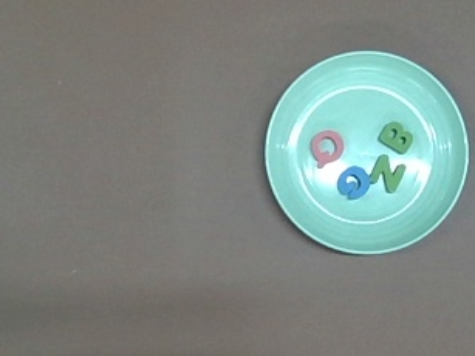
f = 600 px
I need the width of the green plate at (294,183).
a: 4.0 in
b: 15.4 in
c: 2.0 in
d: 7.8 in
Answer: d
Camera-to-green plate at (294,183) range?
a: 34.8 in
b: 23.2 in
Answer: b
